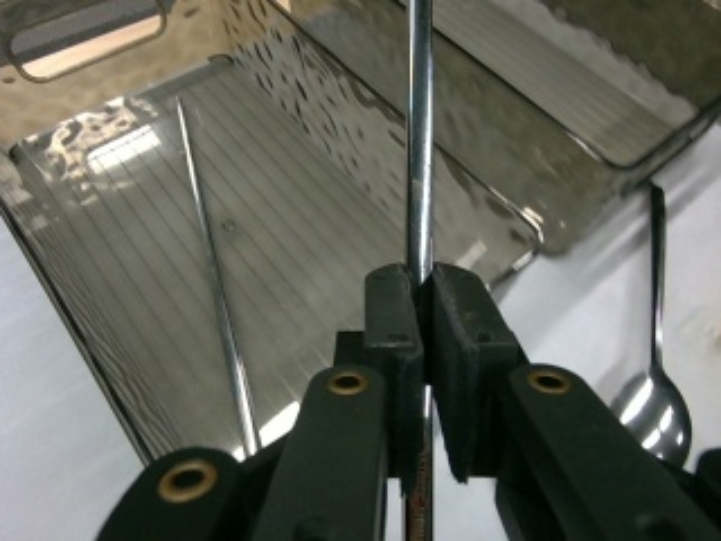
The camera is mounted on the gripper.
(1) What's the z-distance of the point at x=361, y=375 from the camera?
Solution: 72mm
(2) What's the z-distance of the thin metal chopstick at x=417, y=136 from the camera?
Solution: 84mm
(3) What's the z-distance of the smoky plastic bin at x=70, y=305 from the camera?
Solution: 169mm
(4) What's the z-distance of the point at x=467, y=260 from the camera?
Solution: 233mm
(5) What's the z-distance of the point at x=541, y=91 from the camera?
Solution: 333mm
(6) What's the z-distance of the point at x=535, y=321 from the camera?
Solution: 248mm
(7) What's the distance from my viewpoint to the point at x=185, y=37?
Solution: 315mm
